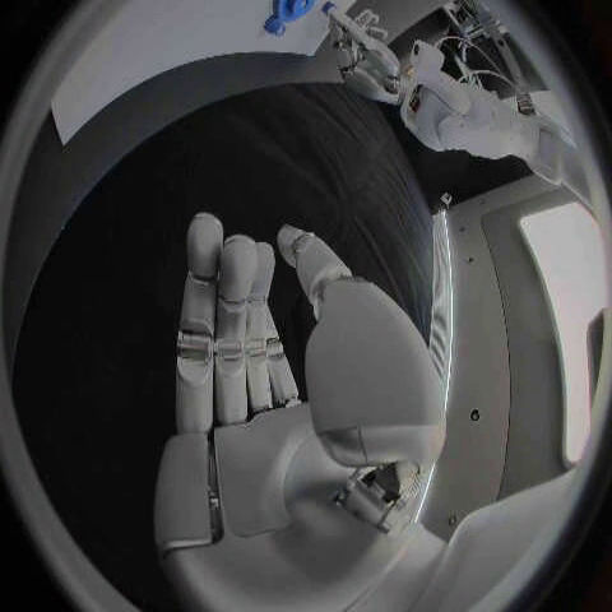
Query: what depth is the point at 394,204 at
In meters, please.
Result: 1.438 m.
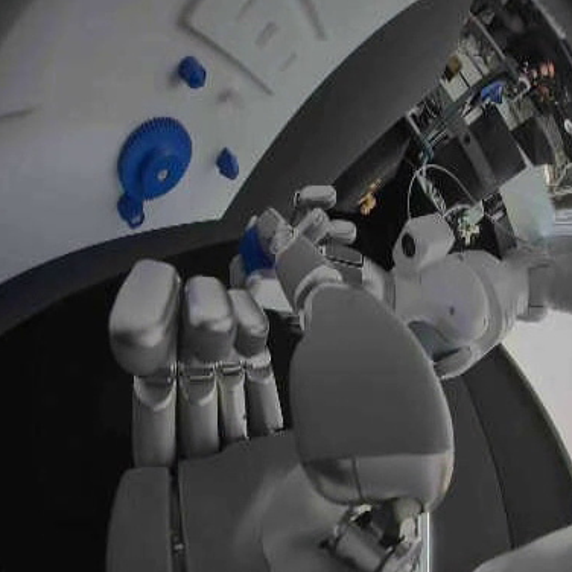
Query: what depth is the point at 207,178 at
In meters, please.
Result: 0.211 m.
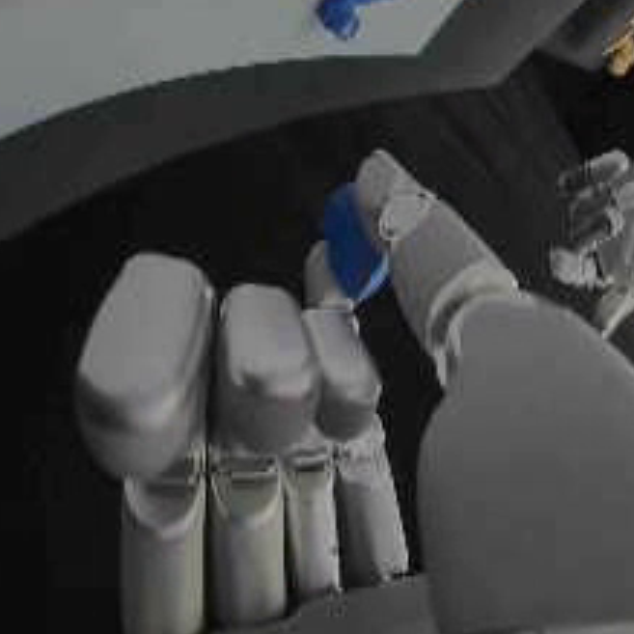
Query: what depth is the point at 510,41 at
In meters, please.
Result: 0.474 m.
